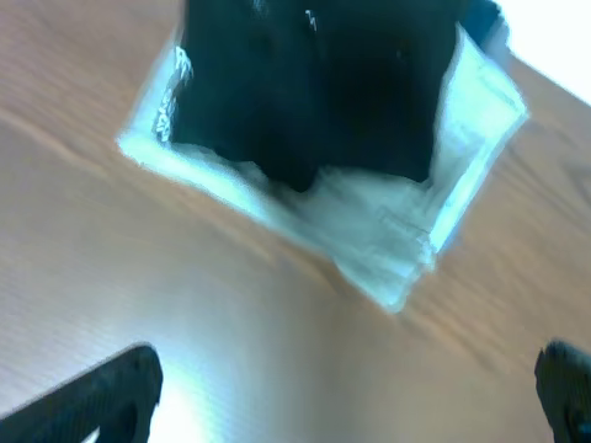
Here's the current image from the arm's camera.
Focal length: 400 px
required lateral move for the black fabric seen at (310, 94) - left
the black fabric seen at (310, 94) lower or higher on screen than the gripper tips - higher
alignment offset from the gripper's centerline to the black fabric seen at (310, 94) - 1 in to the left and 1 in up
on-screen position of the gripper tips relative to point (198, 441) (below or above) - above
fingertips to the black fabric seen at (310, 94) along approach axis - 9 in
